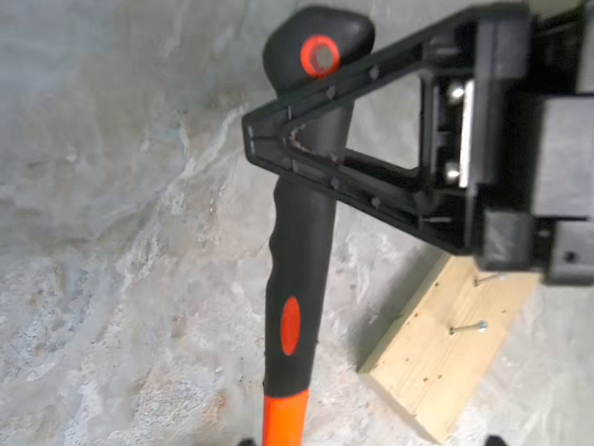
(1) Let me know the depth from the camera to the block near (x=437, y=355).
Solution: Around 30 centimetres.
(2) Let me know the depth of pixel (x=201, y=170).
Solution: Around 37 centimetres.
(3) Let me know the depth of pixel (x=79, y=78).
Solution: Around 38 centimetres.
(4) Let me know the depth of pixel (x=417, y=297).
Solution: Around 33 centimetres.
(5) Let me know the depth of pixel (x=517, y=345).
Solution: Around 35 centimetres.
